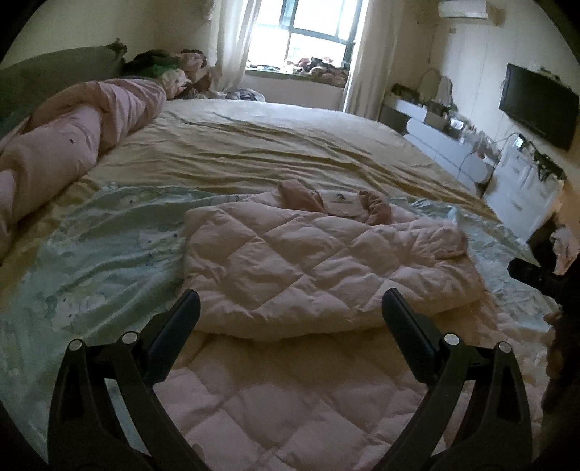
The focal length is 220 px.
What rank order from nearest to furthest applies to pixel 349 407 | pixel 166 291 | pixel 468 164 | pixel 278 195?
1. pixel 349 407
2. pixel 166 291
3. pixel 278 195
4. pixel 468 164

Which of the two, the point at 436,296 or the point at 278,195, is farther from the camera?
the point at 278,195

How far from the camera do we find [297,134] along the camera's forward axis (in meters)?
0.785

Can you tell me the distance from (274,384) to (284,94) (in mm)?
2726

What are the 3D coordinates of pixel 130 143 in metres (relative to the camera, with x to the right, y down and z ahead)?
(-0.579, -0.318, 0.614)

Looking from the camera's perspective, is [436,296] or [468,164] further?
[468,164]

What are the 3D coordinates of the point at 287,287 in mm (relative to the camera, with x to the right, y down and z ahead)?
(-2, 56, 217)

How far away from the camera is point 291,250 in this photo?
0.252m

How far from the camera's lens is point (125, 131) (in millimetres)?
611

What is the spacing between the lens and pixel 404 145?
1.030m

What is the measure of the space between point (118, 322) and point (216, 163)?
44.9 cm

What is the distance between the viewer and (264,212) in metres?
0.292

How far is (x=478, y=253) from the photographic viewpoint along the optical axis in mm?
417

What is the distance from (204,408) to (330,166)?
2.026 feet

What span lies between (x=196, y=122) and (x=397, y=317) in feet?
3.338

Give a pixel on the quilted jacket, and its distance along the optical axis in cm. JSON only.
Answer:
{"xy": [319, 261], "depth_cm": 24.6}

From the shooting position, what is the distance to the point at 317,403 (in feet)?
0.523

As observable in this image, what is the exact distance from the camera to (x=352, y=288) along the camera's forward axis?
223 mm
